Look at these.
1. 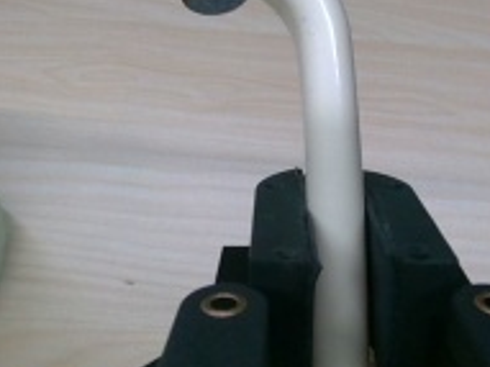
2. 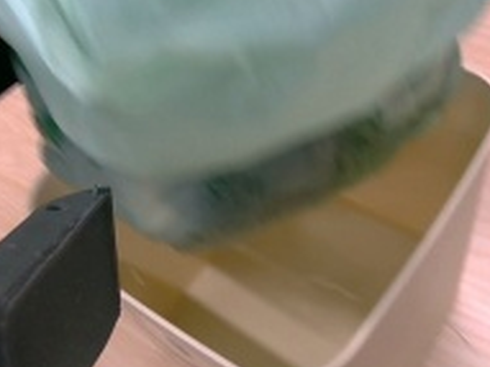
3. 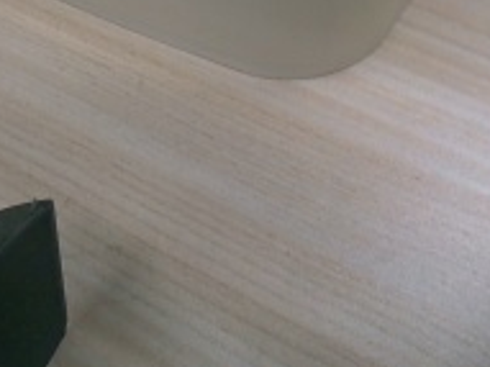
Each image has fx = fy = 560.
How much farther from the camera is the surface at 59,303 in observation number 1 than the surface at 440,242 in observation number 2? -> 10 cm
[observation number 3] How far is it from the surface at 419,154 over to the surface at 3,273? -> about 8 cm
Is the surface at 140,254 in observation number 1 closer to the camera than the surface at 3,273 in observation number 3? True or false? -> false
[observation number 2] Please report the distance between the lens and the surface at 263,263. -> about 36 cm
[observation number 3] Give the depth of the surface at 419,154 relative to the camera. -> about 11 cm
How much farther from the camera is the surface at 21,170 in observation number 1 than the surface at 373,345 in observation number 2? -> 16 cm
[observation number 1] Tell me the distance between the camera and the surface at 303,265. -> about 7 cm
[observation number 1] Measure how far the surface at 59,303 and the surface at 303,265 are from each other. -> about 25 cm
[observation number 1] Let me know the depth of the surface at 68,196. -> about 32 cm
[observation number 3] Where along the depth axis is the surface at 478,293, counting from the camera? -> about 10 cm
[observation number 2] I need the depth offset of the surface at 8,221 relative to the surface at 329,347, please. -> about 12 cm
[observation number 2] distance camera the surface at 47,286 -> about 7 cm
